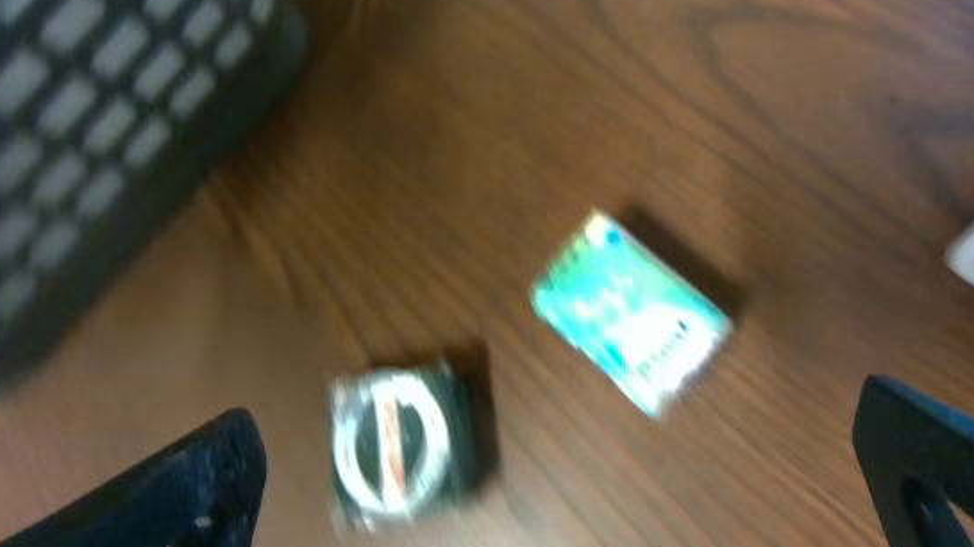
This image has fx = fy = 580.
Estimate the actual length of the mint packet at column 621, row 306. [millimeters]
close to 74 millimeters
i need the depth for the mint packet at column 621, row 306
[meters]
Estimated at 0.237 meters.
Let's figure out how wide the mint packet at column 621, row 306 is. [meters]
It measures about 0.049 meters.
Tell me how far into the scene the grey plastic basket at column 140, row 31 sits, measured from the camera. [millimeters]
About 269 millimeters.
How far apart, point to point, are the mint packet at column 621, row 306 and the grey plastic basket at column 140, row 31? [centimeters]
approx 25.5 centimeters
